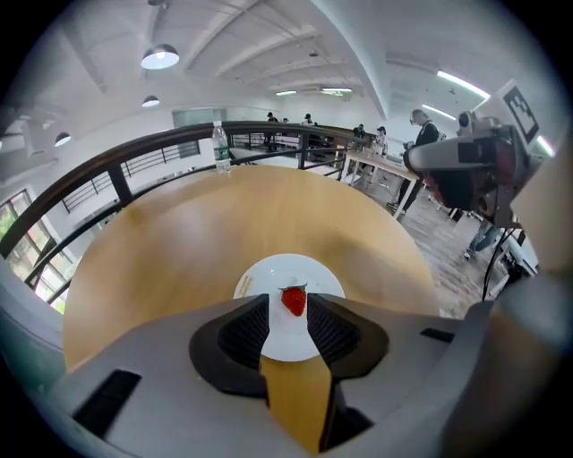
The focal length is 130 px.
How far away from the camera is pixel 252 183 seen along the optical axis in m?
0.482

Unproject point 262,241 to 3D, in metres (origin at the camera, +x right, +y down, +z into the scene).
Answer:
(-0.048, 0.030, 0.261)

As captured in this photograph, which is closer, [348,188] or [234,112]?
[348,188]

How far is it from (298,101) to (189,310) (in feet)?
23.859

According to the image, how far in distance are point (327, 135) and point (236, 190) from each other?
4.776 feet

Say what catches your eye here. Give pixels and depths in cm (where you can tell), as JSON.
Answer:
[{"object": "dark railing", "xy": [134, 156]}, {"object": "small pale sticker", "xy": [243, 285], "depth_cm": 18.2}, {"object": "clear water bottle", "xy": [219, 148]}]

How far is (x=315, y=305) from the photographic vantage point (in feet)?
0.284

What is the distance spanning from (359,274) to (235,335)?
0.221 meters

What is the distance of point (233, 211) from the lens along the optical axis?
0.334 metres

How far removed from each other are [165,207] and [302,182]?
0.491 metres

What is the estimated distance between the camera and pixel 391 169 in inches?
52.01

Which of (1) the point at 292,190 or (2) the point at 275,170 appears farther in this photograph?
(2) the point at 275,170

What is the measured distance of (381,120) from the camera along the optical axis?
3.747 m

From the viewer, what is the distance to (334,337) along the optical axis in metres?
0.063

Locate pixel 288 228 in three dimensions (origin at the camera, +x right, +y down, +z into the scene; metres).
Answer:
(0.003, 0.004, 0.298)

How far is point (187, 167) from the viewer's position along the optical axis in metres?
4.128

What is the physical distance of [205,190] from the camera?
42.8 cm

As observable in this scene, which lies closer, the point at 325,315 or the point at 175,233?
the point at 325,315
